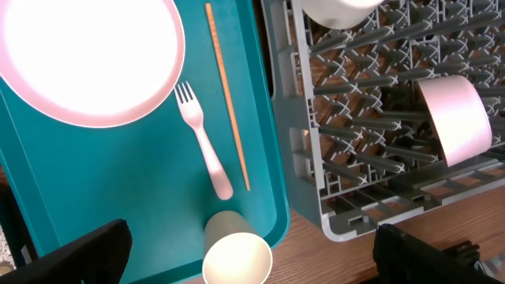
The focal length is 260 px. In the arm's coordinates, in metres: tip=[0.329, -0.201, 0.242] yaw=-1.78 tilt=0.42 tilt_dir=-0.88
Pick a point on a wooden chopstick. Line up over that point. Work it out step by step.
Wooden chopstick: at (241, 156)
Going straight down, the gripper lands at: (201, 144)
Offset right in the picture ≈ 0.052 m
Offset up in the picture ≈ -0.019 m
Picture right, in the arm's axes = (cos(yaw), sin(yaw)) = (cos(-1.78), sin(-1.78)) = (-0.208, -0.978)
Picture up, in the arm's axes = (-sin(yaw), cos(yaw)) = (0.978, -0.208)
Move = offset right × picture right + offset up × picture up = 0.052 × (-0.208, -0.978) + (-0.019) × (0.978, -0.208) = (-0.029, -0.047) m
Target = tip + move = (0.329, -0.201) + (-0.029, -0.047) = (0.300, -0.248) m
Distance to move = √((-0.029)² + (-0.047)²) = 0.055 m
Already lined up (within 0.02 m)? 0.055 ≥ 0.02, so no
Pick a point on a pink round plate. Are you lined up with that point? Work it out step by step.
Pink round plate: at (91, 51)
Going straight down, the gripper lands at: (201, 144)
Offset right in the picture ≈ -0.118 m
Offset up in the picture ≈ 0.107 m
Picture right, in the arm's axes = (cos(yaw), sin(yaw)) = (cos(-1.78), sin(-1.78)) = (-0.208, -0.978)
Picture up, in the arm's axes = (-sin(yaw), cos(yaw)) = (0.978, -0.208)
Move = offset right × picture right + offset up × picture up = -0.118 × (-0.208, -0.978) + 0.107 × (0.978, -0.208) = (0.129, 0.093) m
Target = tip + move = (0.329, -0.201) + (0.129, 0.093) = (0.458, -0.108) m
Distance to move = √(0.129² + 0.093²) = 0.159 m
Lined up (within 0.02 m)? 0.159 ≥ 0.02, so no
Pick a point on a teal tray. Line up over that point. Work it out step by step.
Teal tray: at (91, 177)
Going straight down, the gripper lands at: (201, 144)
Offset right in the picture ≈ -0.129 m
Offset up in the picture ≈ -0.037 m
Picture right, in the arm's axes = (cos(yaw), sin(yaw)) = (cos(-1.78), sin(-1.78)) = (-0.208, -0.978)
Picture up, in the arm's axes = (-sin(yaw), cos(yaw)) = (0.978, -0.208)
Move = offset right × picture right + offset up × picture up = -0.129 × (-0.208, -0.978) + (-0.037) × (0.978, -0.208) = (-0.009, 0.134) m
Target = tip + move = (0.329, -0.201) + (-0.009, 0.134) = (0.320, -0.067) m
Distance to move = √((-0.009)² + 0.134²) = 0.134 m
Already lined up (within 0.02 m)? 0.134 ≥ 0.02, so no
